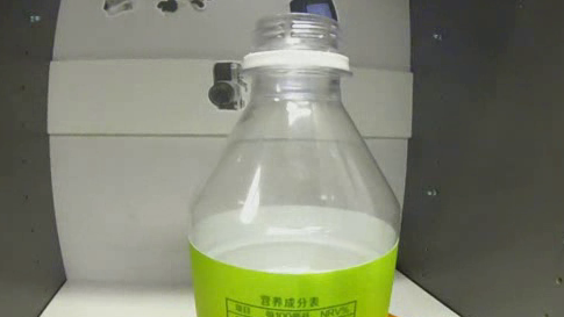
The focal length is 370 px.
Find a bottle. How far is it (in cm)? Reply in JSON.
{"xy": [294, 233], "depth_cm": 9.1}
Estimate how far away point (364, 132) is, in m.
0.372
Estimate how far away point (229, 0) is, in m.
0.341
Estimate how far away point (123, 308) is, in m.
0.284
